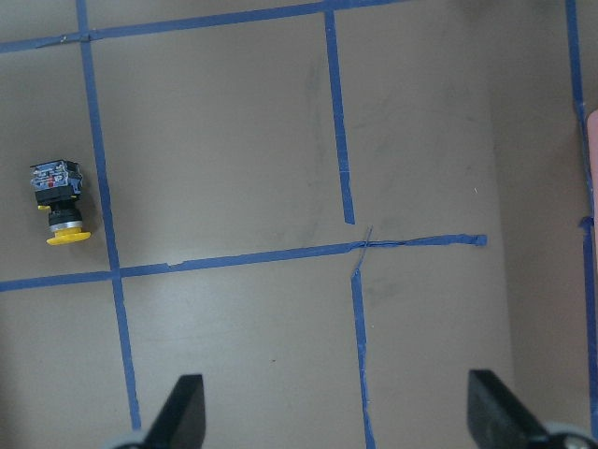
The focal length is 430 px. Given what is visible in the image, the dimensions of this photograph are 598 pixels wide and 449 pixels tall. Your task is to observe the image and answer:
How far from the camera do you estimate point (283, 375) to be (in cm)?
45.0

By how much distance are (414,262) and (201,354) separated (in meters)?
0.238

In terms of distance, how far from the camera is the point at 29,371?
1.484 ft

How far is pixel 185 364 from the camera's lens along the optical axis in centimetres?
45.0

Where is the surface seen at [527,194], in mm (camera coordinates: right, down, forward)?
(227, -32, 432)

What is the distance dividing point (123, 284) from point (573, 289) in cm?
45.8

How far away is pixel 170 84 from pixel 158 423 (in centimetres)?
37.8

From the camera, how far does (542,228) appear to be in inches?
17.11

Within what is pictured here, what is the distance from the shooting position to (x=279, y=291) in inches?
17.43

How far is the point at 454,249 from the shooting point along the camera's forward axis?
0.437m

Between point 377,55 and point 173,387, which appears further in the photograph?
point 173,387

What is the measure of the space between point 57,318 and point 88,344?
0.042 meters

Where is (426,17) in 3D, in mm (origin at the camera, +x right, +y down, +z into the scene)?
(122, -202, 419)

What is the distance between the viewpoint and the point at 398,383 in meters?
0.449

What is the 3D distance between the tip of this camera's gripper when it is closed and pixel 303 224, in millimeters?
283

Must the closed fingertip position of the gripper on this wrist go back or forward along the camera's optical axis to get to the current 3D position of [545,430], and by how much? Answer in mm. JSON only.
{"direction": "back", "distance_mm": 48}

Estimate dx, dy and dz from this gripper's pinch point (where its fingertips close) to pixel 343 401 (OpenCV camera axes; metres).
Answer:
(0.033, 0.125, 0.291)

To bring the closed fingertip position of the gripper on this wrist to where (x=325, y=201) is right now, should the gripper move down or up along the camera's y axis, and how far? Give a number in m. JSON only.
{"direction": "up", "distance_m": 0.082}

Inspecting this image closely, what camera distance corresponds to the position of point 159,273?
1.453 feet

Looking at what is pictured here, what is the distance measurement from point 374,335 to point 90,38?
1.344 feet

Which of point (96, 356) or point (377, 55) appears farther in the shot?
point (96, 356)

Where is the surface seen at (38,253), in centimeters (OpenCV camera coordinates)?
(-26.8, 2.9, 44.3)

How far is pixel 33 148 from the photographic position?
0.435 m

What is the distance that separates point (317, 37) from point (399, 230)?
206 mm
